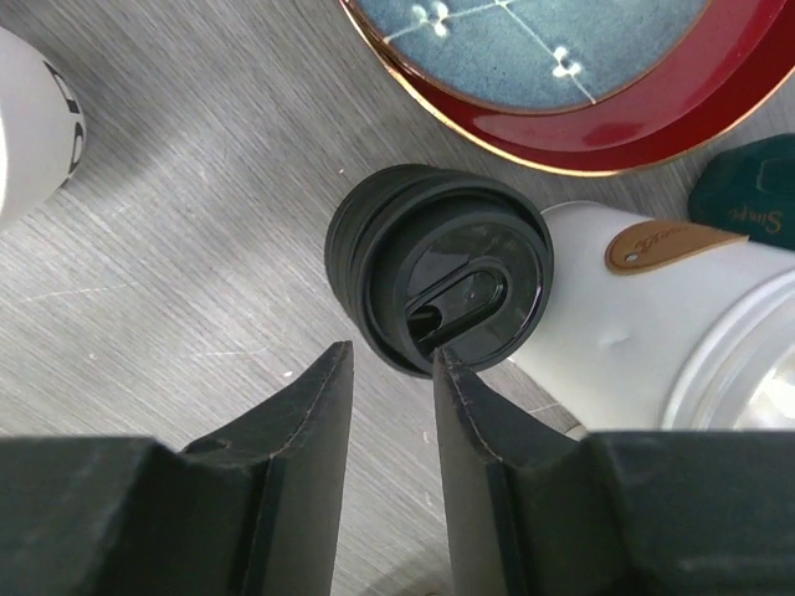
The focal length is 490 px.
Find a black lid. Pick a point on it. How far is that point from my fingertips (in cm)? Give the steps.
Where the fingertips would meet: at (390, 356), depth ~ 14.9 cm
Black lid: at (437, 266), depth ~ 18.2 cm
Forward = object depth - fingertip depth = 18.2 - 14.9 = 3.3 cm
Right of the fingertips ~ 1.7 cm
Down from the fingertips ~ -3.0 cm
Straight-line distance = sqrt(forward**2 + right**2 + down**2) = sqrt(3.3**2 + 1.7**2 + (-3.0)**2) = 4.8 cm
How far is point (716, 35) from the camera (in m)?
0.262
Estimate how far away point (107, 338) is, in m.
0.224
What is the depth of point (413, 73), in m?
0.193
